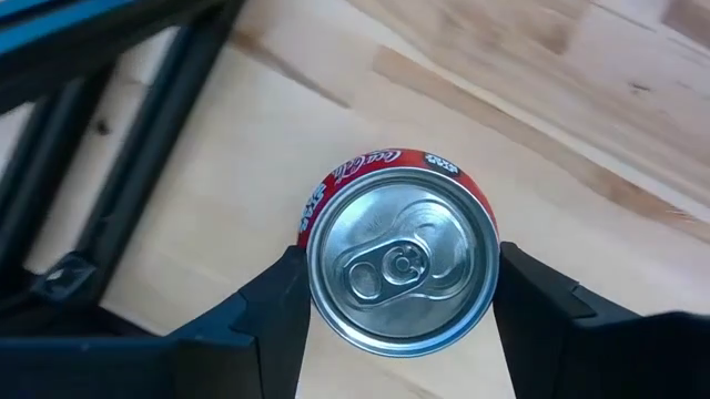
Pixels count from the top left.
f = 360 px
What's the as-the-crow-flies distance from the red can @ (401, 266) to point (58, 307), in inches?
8.4 inches
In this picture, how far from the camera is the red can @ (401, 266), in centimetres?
9.2 centimetres
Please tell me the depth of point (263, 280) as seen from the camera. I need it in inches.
3.2 inches
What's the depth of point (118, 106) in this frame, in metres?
0.206 metres
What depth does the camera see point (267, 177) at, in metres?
0.215 metres
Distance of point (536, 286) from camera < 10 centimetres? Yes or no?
yes
